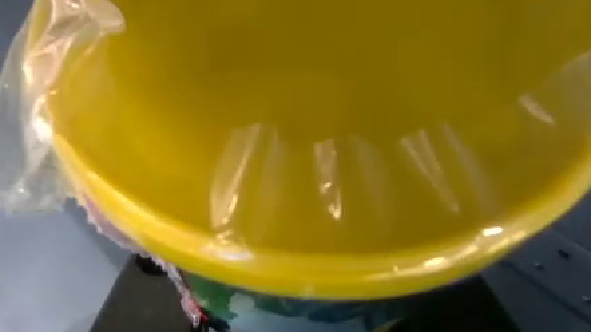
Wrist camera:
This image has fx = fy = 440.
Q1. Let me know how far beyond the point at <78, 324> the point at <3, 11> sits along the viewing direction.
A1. Something like 120 mm.

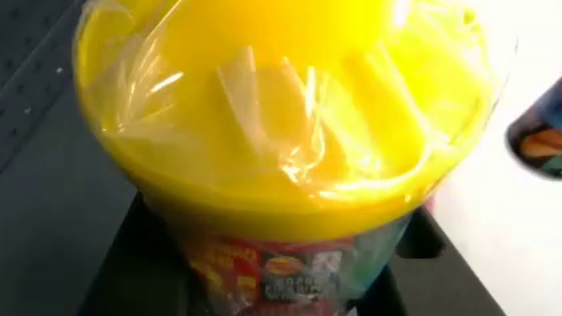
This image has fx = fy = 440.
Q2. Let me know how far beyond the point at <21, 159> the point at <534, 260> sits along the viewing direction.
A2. Something like 158 mm.

